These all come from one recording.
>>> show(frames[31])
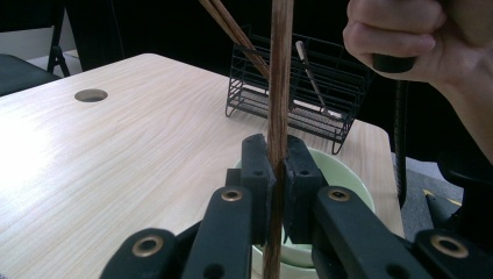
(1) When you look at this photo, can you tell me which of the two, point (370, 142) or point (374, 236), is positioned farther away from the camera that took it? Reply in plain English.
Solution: Point (370, 142) is further away.
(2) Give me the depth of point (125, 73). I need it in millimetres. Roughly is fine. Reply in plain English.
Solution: I'd estimate 524 mm.
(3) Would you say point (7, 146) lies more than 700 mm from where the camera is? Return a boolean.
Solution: False
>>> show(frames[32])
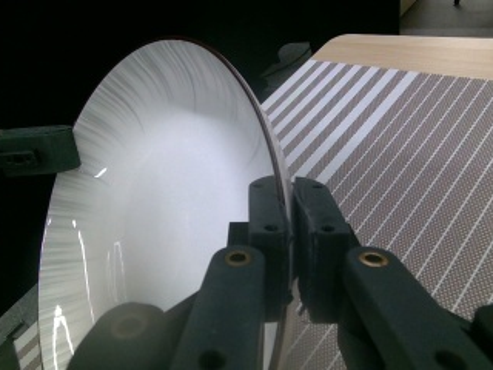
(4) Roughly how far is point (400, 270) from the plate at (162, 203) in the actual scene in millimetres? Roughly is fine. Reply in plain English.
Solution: Best guess: 148 mm.
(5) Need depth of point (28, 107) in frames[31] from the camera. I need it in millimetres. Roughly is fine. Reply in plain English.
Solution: Roughly 376 mm.
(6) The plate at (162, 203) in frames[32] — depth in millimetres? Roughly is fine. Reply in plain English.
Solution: The depth is 191 mm.
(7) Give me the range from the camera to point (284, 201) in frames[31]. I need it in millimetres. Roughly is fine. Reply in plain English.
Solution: That's 86 mm.
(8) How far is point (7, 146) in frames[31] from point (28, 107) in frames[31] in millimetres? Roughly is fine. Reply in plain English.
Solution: Close to 95 mm.
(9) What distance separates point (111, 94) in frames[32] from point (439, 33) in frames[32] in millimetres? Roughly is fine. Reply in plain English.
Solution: Straight line: 1710 mm.
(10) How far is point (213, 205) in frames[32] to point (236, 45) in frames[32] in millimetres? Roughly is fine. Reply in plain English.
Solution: It's about 1381 mm.
